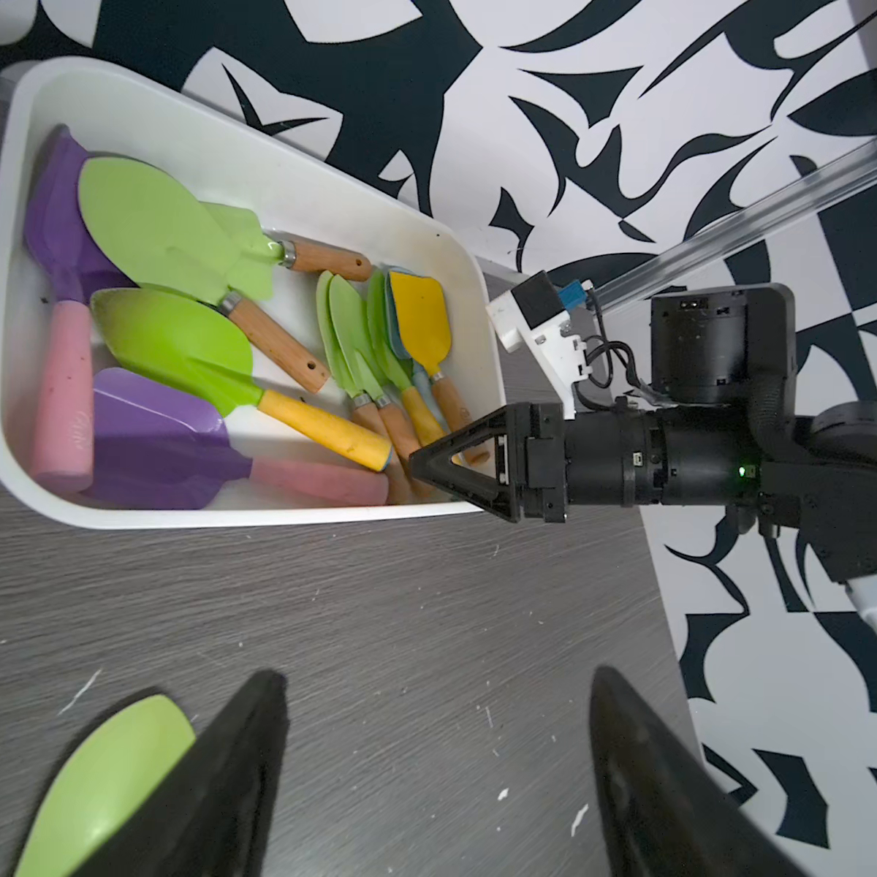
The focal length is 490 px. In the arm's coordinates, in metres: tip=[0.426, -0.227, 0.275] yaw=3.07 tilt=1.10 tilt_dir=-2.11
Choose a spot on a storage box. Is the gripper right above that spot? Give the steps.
Storage box: pixel (122, 114)
Where the gripper would land: (120, 684)
Gap right in the image ~ -0.083 m
Gap up in the image ~ 0.291 m
Image right, in the arm's axes = (cos(yaw), sin(yaw)) = (cos(3.07), sin(3.07)) = (-0.997, 0.072)
Image up, in the arm's axes = (-sin(yaw), cos(yaw)) = (-0.072, -0.997)
Move = gap right * image right + gap up * image up = -0.083 * (-0.997, 0.072) + 0.291 * (-0.072, -0.997) = (0.062, -0.296) m
Goal = tip + move = (0.426, -0.227) + (0.062, -0.296) = (0.488, -0.523) m
Distance to move = sqrt(0.062**2 + (-0.296)**2) = 0.302 m
Lined up (within 0.02 m)? 0.302 >= 0.02, so no
